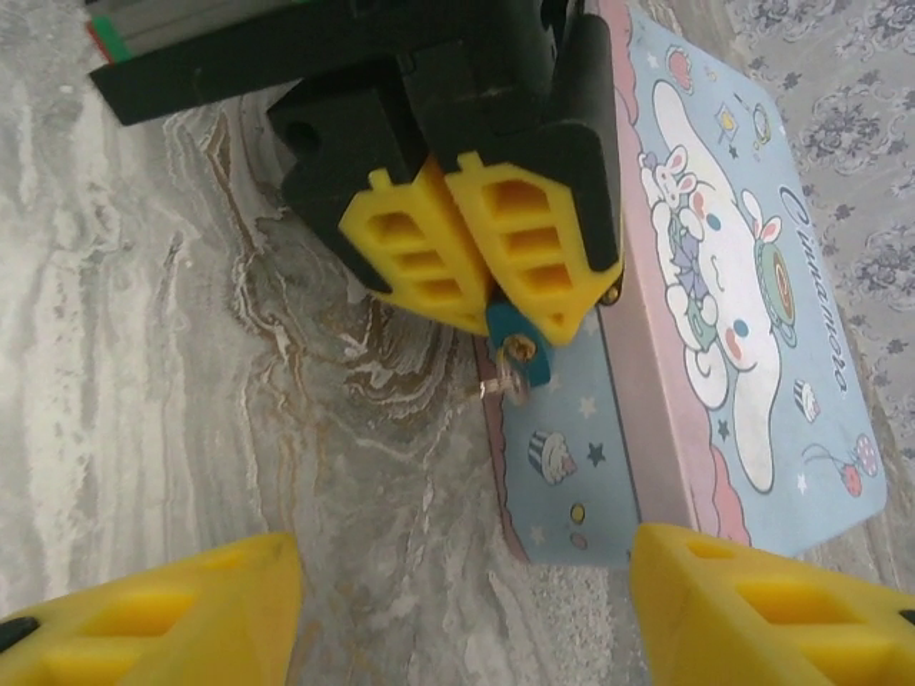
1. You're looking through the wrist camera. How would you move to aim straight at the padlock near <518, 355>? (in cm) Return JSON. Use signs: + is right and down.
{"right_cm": 1.4, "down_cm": -1.1}
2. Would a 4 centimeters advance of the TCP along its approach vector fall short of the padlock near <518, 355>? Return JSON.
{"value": true}
